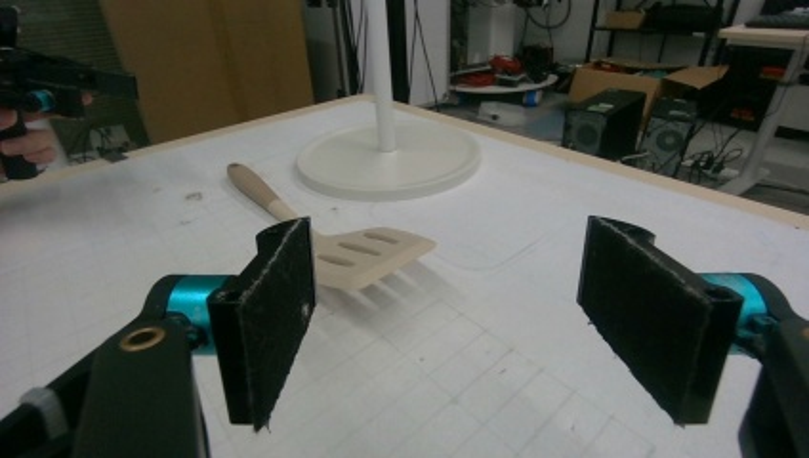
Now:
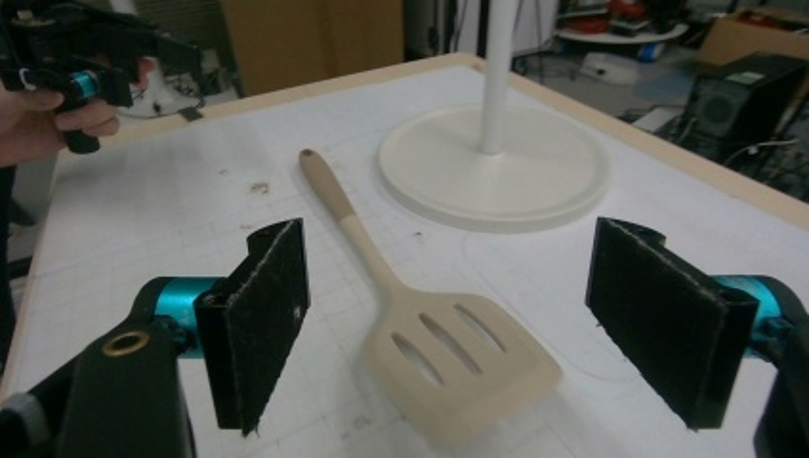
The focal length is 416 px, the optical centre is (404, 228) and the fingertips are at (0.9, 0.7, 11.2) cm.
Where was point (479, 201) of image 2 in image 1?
[382, 180]
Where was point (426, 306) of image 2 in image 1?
[342, 239]
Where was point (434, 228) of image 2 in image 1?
[347, 203]
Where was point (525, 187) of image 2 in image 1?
[416, 168]
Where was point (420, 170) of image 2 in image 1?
[332, 167]
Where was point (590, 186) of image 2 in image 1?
[465, 161]
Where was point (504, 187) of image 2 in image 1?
[400, 170]
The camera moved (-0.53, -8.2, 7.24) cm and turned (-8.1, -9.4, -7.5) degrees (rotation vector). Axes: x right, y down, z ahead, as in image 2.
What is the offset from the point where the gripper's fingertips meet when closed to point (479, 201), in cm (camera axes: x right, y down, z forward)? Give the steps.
Same point in image 1: (382, 180)
Lens distortion: small
Without the rotation = (382, 180) rotated by (8.1, 9.4, 7.5) degrees = (461, 121)
Parallax in y = 121 - 201 = -80 px
Pixels from centre = 121 - 228 = -107 px
Depth = (focal length * move down - pixels from centre * move ahead) / parallax = (416 * (-8.2) - (-107) * 7.24) / (-80) = (-3411.2 - (-774.68)) / (-80) = -2636.52 / (-80) = 33.0 cm
Right of the camera = (x - centre x) * depth / focal length = (479 - 404) * 33.0 / 416 = 5.9 cm
Down from the camera = (y - centre y) * depth / focal length = (201 - 228) * 33.0 / 416 = -2.1 cm
Offset = (right, down, depth) - fingertips = (5.9, -2.1, 33.0) - (0.9, 0.7, 11.2) = (5.0, -2.8, 21.8) cm
Between the fingers? no
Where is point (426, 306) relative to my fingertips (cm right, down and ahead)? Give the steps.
Same point in image 1: (342, 239)
Lens distortion: small
Without the rotation = (342, 239) rotated by (8.1, 9.4, 7.5) degrees = (413, 176)
Parallax in y = 176 - 306 = -130 px
Pixels from centre = 176 - 228 = -52 px
Depth = (focal length * move down - pixels from centre * move ahead) / parallax = (416 * (-8.2) - (-52) * 7.24) / (-130) = (-3411.2 - (-376.48)) / (-130) = -3034.72 / (-130) = 23.3 cm
Right of the camera = (x - centre x) * depth / focal length = (426 - 404) * 23.3 / 416 = 1.2 cm
Down from the camera = (y - centre y) * depth / focal length = (306 - 228) * 23.3 / 416 = 4.4 cm
Offset = (right, down, depth) - fingertips = (1.2, 4.4, 23.3) - (0.9, 0.7, 11.2) = (0.3, 3.7, 12.1) cm
Between the fingers? no
